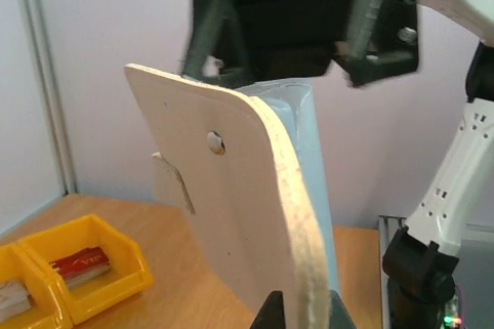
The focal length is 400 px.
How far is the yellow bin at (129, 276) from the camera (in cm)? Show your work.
Actual span ≈ 11.9 cm
Edge pixels: (52, 280), (129, 239)
Span in the image = √((129 − 52)² + (280 − 239)²) = 87 px
Depth = focal length × actual span / span in the image = 400 × 11.9 / 87 = 54.7 cm
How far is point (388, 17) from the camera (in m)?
0.201
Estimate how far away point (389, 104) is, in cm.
76.8
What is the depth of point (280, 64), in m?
0.248
